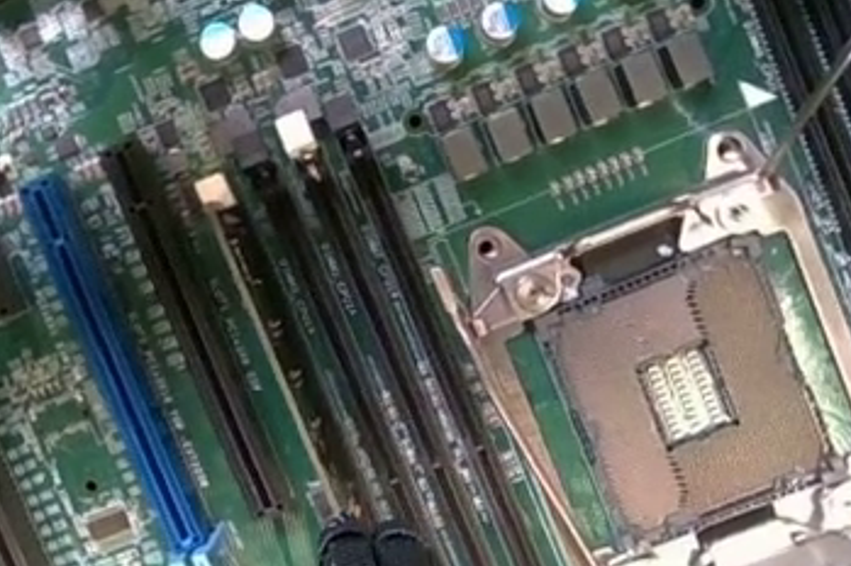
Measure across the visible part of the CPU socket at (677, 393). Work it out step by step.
Actual span ≈ 7.7 cm
Endpoints: (523, 453), (848, 327)
Span in the image = sqrt((848 - 523)^2 + (453 - 327)^2) = 349 px
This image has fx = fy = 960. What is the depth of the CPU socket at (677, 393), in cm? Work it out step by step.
Depth = focal length * actual span / span in the image = 960 * 7.7 / 349 = 21.2 cm
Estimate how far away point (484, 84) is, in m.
0.21
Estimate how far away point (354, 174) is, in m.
0.21
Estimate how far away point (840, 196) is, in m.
0.20
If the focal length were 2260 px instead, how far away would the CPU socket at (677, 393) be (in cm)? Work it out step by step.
Depth = focal length * actual span / span in the image = 2260 * 7.7 / 349 = 49.9 cm
